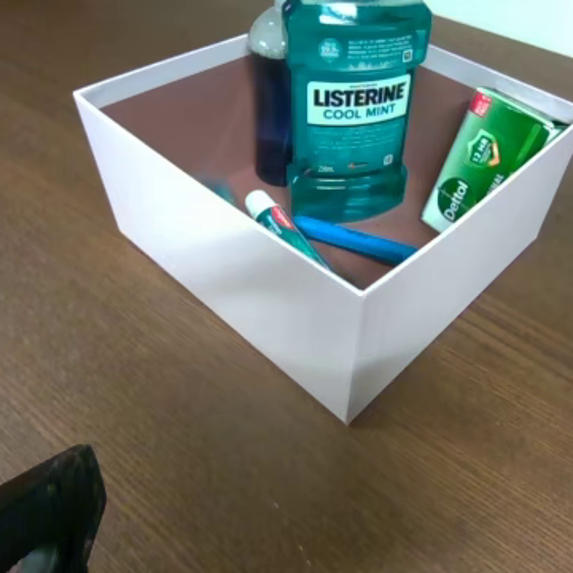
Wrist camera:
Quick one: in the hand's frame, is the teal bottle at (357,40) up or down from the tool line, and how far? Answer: 7.5 cm up.
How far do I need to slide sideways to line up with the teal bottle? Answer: 0.2 cm right.
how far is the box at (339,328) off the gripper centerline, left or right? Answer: 0.5 cm left.
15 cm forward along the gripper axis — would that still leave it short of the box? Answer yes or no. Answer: No.
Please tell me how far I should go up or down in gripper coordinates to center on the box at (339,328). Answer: 2.6 cm down.
